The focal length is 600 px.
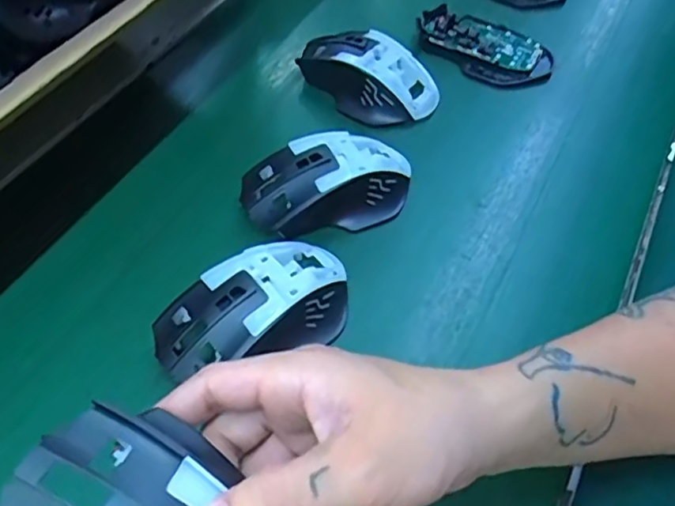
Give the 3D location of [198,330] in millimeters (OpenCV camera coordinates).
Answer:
(-74, 41, 319)

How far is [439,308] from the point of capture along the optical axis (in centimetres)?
35.7

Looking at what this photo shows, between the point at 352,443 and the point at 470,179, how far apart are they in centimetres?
25.9

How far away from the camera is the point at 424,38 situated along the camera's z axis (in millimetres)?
507

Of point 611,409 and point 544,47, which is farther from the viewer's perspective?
point 544,47

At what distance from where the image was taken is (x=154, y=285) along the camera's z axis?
340 mm

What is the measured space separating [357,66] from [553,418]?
29.5 centimetres

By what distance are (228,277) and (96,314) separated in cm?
7.9

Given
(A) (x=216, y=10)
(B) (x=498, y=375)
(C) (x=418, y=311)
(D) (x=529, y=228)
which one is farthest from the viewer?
(A) (x=216, y=10)

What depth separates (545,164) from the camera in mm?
431

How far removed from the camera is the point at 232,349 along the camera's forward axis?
312 millimetres

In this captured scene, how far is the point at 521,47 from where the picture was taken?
1.633 feet

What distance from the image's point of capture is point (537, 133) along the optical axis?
0.452 m

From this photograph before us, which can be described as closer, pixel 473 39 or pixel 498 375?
pixel 498 375

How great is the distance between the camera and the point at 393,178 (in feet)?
1.296

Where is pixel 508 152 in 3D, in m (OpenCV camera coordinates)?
(0.125, -0.074, 0.438)

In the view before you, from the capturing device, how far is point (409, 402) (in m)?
0.214

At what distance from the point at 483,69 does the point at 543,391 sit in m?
0.328

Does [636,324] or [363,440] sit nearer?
[363,440]

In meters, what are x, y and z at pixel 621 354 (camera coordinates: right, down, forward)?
(0.124, 0.044, 0.262)

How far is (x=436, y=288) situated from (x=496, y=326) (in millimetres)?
42

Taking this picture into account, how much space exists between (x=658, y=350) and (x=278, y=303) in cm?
18.2

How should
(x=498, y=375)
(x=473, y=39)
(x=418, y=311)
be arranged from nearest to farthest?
(x=498, y=375), (x=418, y=311), (x=473, y=39)
